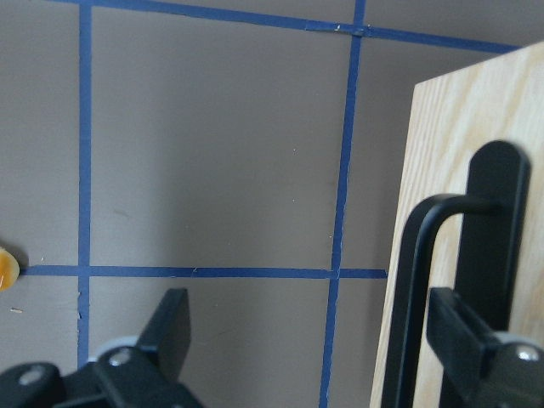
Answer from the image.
**How far does the camera sit from pixel x=105, y=138, in meters?**
Pixel x=105, y=138 sits about 0.352m away.

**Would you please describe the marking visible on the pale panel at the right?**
Light wood grain

**How far is pixel x=308, y=379 away from the handle @ x=416, y=290, in meters?**
About 0.313m apart.

**Relative to pixel x=24, y=31, how far back does pixel x=308, y=379 sit, in meters?**
0.082m.

**Looking at this photo, what's the depth of the handle @ x=416, y=290, in meters?**
Looks like 0.140m.

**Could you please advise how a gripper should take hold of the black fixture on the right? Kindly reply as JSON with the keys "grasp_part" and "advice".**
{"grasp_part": "the raised black bar", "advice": "Close the fingers around the bar from both sides, keeping clear of the panel behind it."}

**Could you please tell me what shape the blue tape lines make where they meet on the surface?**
A rectangular grid

